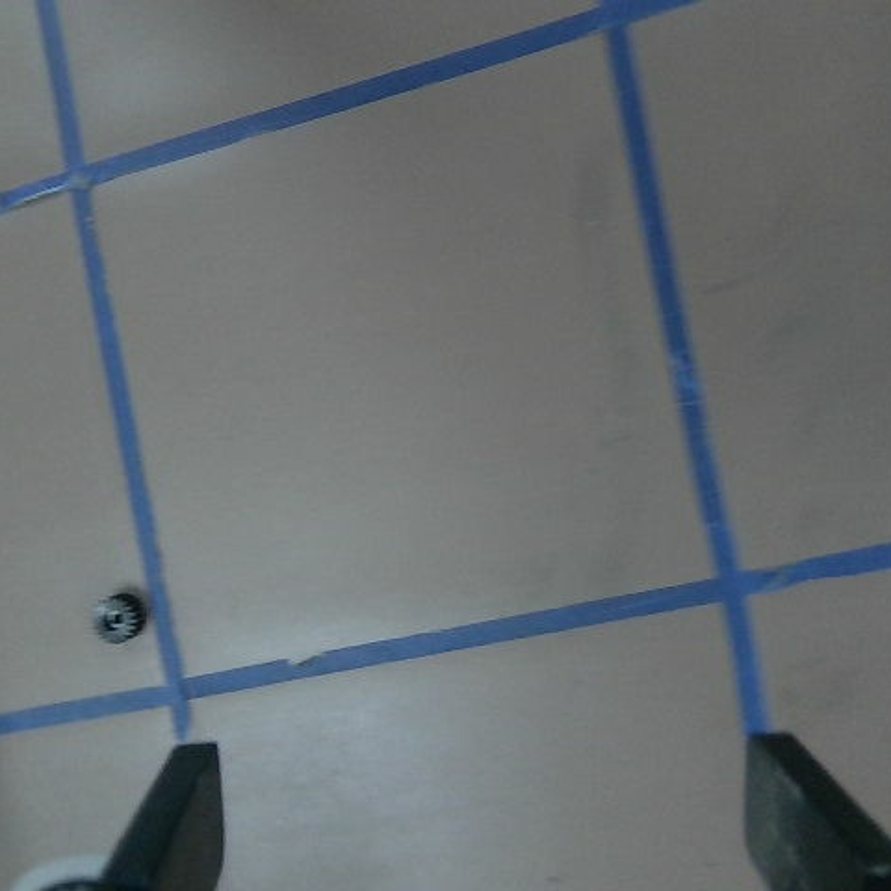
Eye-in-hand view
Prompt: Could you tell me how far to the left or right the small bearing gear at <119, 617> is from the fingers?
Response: left 14.7 centimetres

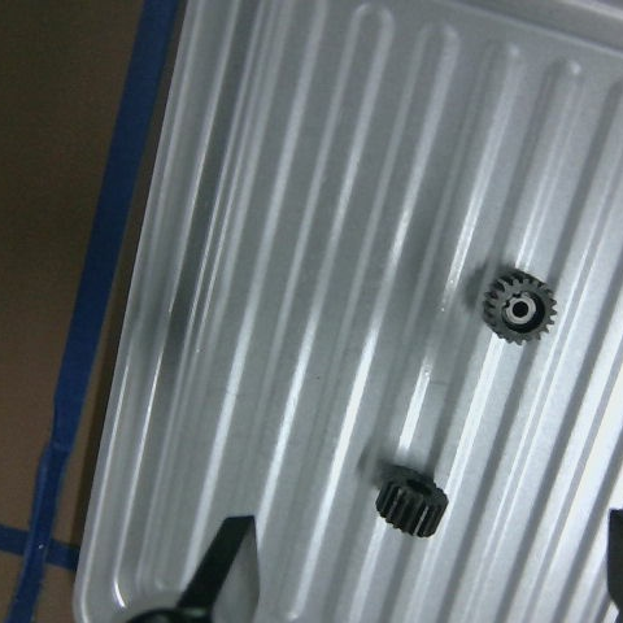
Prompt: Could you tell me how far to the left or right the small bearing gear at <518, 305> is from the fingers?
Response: right 3.0 centimetres

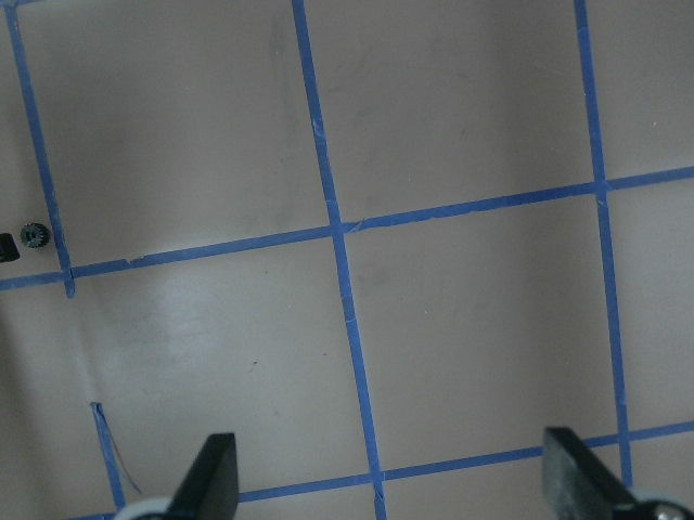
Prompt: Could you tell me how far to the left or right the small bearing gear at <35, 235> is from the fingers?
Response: left 29.0 centimetres

